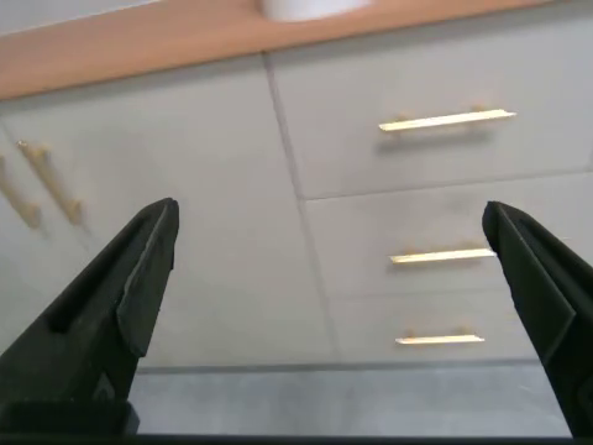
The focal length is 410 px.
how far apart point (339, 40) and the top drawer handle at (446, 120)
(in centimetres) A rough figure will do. That's roughly 16 centimetres.
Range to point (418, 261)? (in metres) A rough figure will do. Close to 0.63 metres.
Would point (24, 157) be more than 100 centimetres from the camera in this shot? no
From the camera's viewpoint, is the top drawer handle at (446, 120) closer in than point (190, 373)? yes
